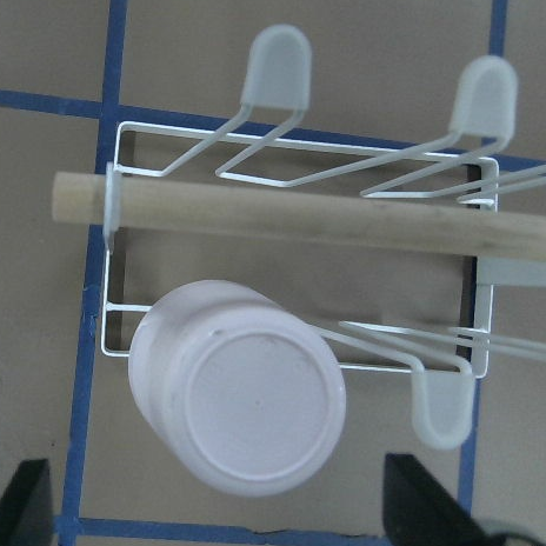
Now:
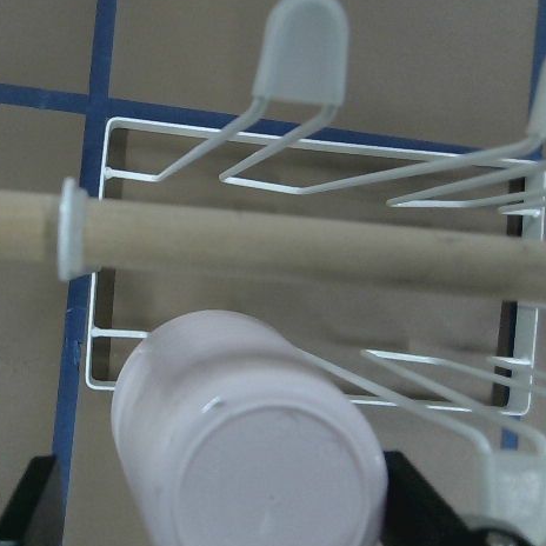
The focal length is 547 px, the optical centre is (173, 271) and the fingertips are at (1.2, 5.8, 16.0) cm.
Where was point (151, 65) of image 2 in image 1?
[155, 76]
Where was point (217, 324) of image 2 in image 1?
[215, 286]
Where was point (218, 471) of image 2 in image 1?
[218, 381]
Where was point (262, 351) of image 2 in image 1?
[251, 299]
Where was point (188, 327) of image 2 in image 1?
[192, 289]
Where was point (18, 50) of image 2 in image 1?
[40, 63]
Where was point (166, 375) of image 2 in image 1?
[177, 318]
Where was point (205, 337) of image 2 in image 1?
[206, 293]
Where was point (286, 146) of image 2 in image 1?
[266, 145]
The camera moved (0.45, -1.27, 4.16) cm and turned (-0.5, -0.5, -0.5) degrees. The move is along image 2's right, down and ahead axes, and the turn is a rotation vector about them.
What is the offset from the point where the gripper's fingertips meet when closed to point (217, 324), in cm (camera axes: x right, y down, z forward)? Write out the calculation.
In image 1: (215, 286)
Lens distortion: small
With the camera's turn undone = (215, 286) rotated by (0.5, 0.5, 0.5) degrees = (220, 282)
Parallax in y = 282 - 324 = -42 px
Pixels from centre = 282 - 271 = 11 px
Depth = (focal length × move down - pixels from centre × move ahead) / parallax = (547 × (-1.27) - 11 × 4.16) / (-42) = (-694.69 - 45.76) / (-42) = -740.45 / (-42) = 17.6 cm
Right of the camera = (x - centre x) × depth / focal length = (217 - 173) × 17.6 / 547 = 1.4 cm
Down from the camera = (y - centre y) × depth / focal length = (324 - 271) × 17.6 / 547 = 1.7 cm
From the fingertips = (right, down, depth) - fingertips = (1.4, 1.7, 17.6) - (1.2, 5.8, 16.0) = (0.2, -4.1, 1.6) cm
Is that point where the fingertips would close? no
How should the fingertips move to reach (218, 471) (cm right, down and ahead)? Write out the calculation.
In image 1: (218, 381)
Lens distortion: small
With the camera's turn undone = (218, 381) rotated by (0.5, 0.5, 0.5) degrees = (222, 377)
Parallax in y = 377 - 471 = -94 px
Pixels from centre = 377 - 271 = 106 px
Depth = (focal length × move down - pixels from centre × move ahead) / parallax = (547 × (-1.27) - 106 × 4.16) / (-94) = (-694.69 - 440.96) / (-94) = -1135.65 / (-94) = 12.1 cm
Right of the camera = (x - centre x) × depth / focal length = (218 - 173) × 12.1 / 547 = 1.0 cm
Down from the camera = (y - centre y) × depth / focal length = (471 - 271) × 12.1 / 547 = 4.4 cm
From the fingertips = (right, down, depth) - fingertips = (1.0, 4.4, 12.1) - (1.2, 5.8, 16.0) = (-0.2, -1.4, -3.9) cm
Is that point where the fingertips would close? maybe
